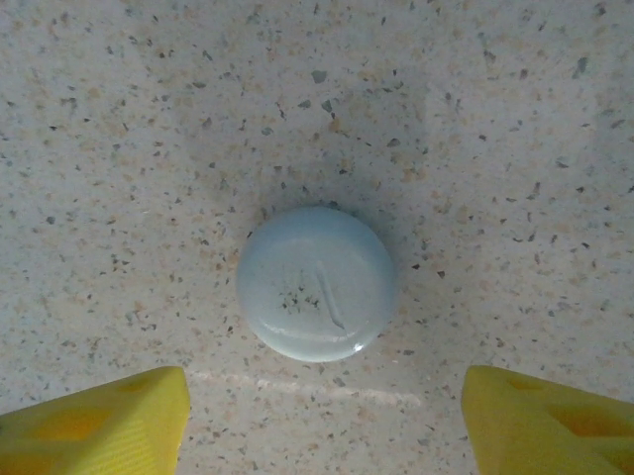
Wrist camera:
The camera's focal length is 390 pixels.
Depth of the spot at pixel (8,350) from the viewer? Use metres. 0.161
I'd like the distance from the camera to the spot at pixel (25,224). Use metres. 0.143
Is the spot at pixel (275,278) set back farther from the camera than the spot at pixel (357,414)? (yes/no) No
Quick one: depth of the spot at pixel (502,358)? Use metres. 0.132
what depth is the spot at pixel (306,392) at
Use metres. 0.147
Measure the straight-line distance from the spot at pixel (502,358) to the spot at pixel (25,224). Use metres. 0.179
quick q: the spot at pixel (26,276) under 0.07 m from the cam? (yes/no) No
